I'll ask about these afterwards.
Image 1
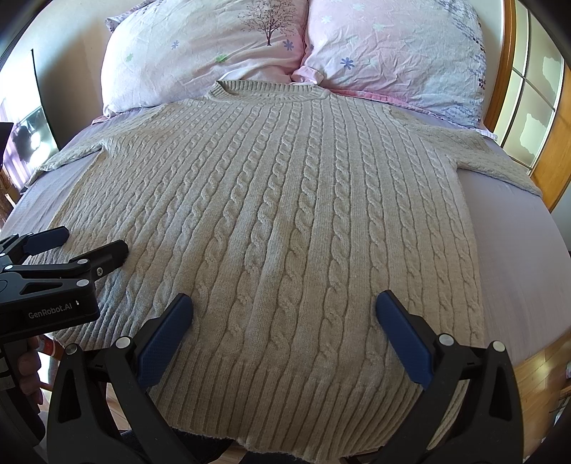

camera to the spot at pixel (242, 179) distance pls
Roughly 7.2 in
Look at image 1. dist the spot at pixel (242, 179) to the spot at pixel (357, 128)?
Roughly 6.9 in
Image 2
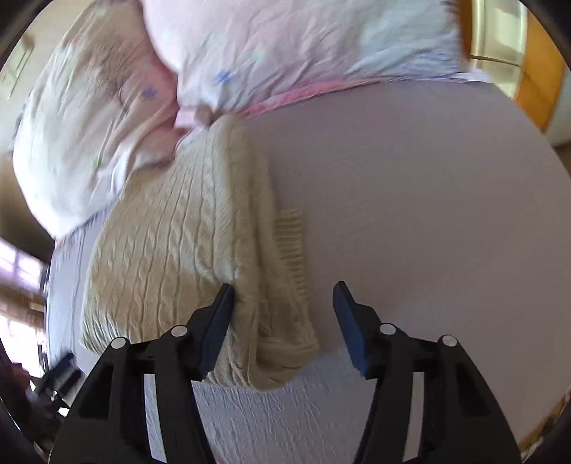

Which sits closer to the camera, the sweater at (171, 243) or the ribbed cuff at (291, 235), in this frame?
The sweater
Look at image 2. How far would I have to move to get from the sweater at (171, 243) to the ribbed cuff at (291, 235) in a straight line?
Roughly 3.6 in
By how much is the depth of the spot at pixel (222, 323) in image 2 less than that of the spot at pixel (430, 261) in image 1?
1.5 in
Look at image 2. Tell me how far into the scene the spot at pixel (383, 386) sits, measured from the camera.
Roughly 2.0 in
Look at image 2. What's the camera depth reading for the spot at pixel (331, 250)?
Roughly 6.5 in
